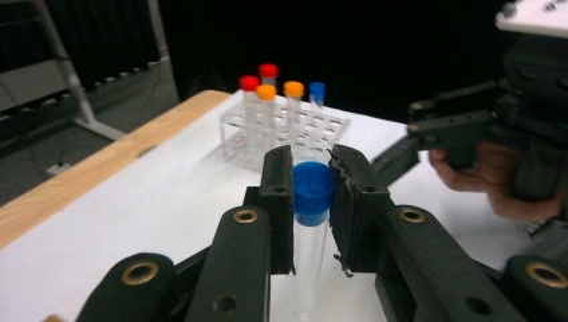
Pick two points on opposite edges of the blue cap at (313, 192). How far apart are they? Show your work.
Real size ~ 2.1 cm
Endpoints: (313, 161), (313, 226)
Apparent size = 226 - 161 = 65 px
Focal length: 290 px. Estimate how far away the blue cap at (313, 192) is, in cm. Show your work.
Depth = focal length * real size / apparent size = 290 * 2.1 / 65 = 9.4 cm
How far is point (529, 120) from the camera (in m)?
0.165
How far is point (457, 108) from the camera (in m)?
0.203
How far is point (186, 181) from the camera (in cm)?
38.8
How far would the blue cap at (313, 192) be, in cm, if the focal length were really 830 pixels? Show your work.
Depth = focal length * real size / apparent size = 830 * 2.1 / 65 = 26.8 cm
